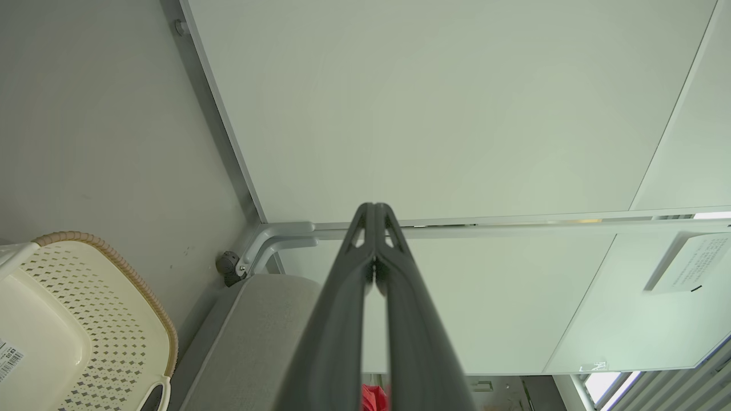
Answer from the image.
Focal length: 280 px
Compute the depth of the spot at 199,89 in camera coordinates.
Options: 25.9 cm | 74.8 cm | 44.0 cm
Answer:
74.8 cm
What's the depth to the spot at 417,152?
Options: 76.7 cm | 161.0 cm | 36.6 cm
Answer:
76.7 cm
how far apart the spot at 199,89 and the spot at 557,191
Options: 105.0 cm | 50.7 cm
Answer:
105.0 cm
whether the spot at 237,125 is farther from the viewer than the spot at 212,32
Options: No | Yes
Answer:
Yes
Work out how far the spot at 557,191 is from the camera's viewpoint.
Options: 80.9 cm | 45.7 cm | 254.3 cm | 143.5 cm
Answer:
80.9 cm
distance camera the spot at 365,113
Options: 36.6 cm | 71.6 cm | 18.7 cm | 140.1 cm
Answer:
71.6 cm
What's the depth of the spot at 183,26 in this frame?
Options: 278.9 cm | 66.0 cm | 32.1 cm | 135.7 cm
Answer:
66.0 cm
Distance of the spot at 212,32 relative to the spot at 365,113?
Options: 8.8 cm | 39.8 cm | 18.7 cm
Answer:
39.8 cm
